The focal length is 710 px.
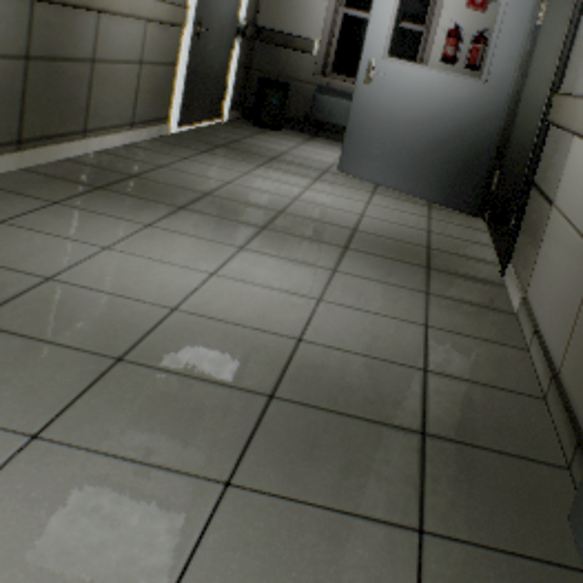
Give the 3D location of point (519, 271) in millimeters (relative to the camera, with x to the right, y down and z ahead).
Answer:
(1306, -119, 3872)

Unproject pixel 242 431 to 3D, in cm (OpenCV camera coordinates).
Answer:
(-12, 39, 210)

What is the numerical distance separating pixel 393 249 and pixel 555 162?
1.17 metres

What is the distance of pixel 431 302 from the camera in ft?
11.6

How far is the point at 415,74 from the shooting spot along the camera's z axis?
5900 mm

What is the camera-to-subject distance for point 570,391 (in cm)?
242

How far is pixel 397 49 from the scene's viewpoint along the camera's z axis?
8.57m

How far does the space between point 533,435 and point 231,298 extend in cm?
136

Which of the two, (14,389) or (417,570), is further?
(14,389)

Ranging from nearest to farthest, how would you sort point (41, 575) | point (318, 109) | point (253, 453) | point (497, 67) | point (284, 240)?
point (41, 575) < point (253, 453) < point (284, 240) < point (497, 67) < point (318, 109)

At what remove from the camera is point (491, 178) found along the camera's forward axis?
5713 millimetres

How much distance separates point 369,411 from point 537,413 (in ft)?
2.23

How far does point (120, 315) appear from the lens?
2.70 m

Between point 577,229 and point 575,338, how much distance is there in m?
0.55

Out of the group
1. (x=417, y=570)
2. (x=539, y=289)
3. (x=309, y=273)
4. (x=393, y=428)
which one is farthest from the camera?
(x=309, y=273)

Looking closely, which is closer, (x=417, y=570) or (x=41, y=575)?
(x=41, y=575)

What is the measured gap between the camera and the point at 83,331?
8.30ft

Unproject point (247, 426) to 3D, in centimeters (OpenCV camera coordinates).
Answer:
(-11, 39, 212)

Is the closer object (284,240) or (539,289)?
(539,289)

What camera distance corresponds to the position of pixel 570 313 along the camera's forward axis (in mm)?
2633

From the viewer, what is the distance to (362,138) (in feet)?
20.7

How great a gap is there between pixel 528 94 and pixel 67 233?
3.76 meters

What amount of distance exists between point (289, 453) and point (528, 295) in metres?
1.93
